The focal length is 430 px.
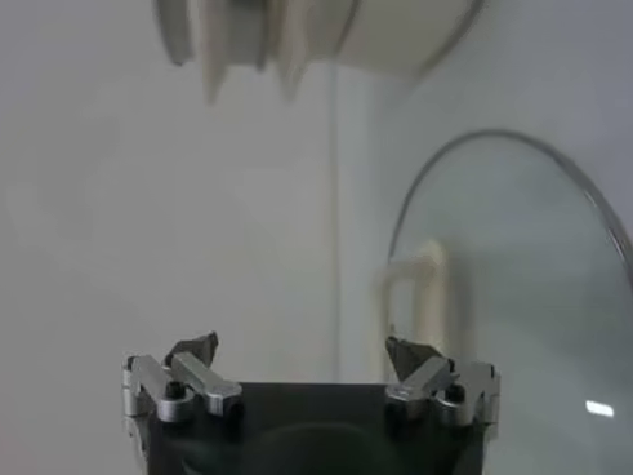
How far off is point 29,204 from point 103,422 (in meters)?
0.321

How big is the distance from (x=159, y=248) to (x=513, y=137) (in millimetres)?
490

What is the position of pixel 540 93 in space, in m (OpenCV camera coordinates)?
(0.123, -0.079, 0.241)

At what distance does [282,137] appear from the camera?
0.660m

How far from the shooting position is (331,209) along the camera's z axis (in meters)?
0.623

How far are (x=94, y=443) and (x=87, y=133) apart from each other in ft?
1.428

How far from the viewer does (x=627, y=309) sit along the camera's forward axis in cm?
19.6

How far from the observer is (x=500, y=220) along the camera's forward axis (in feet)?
0.903

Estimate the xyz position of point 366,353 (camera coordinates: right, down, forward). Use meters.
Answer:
(0.058, 0.135, 0.502)

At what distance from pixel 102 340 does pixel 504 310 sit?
519 millimetres

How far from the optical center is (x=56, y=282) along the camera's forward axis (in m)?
0.565

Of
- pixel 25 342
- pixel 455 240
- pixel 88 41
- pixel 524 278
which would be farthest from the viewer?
pixel 88 41

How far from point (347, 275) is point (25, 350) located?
1.473ft

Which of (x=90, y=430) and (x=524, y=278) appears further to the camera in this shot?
(x=90, y=430)

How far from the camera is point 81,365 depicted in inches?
21.99

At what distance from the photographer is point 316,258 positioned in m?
0.647

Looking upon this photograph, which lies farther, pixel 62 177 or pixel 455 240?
pixel 62 177

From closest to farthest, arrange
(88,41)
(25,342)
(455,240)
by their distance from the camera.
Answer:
(455,240), (25,342), (88,41)

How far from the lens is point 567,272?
226 mm

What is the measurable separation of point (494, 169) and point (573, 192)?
64 millimetres

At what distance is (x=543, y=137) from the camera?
0.785 feet

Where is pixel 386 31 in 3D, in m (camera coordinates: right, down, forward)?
(0.050, -0.148, 0.310)

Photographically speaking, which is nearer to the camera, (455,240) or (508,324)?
(508,324)
